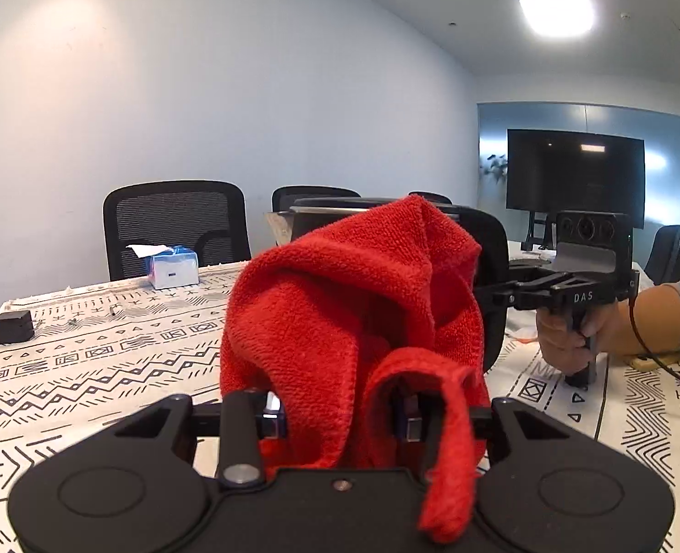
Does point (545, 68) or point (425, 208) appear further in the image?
point (545, 68)

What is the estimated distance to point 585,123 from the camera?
113.17 inches

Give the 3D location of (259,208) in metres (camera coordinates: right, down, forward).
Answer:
(-0.449, -0.380, 1.884)

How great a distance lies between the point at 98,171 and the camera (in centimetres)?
124.8

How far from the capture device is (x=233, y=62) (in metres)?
1.60

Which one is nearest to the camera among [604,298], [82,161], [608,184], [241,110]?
[604,298]

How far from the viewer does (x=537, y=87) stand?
3198 millimetres

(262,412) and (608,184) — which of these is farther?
(608,184)

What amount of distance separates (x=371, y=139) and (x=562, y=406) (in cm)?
249.6

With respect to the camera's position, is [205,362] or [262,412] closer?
[262,412]

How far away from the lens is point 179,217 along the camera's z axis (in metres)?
0.91

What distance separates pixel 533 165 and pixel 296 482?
4.05m

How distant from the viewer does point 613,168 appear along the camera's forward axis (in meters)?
2.61

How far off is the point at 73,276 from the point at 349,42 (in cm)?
238.4

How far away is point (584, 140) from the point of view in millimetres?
2795

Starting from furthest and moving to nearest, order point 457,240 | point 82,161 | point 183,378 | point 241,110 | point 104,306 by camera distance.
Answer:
point 241,110, point 82,161, point 104,306, point 183,378, point 457,240

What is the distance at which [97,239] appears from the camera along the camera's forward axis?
4.275 ft

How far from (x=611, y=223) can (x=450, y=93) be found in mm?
3746

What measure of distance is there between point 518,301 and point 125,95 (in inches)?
70.15

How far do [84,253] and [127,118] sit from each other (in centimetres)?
65.9

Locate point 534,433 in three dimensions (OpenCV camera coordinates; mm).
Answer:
(51, 40, 74)

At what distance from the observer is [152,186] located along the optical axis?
851 millimetres

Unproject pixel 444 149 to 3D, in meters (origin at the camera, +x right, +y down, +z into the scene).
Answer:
(1.053, -1.298, 3.244)
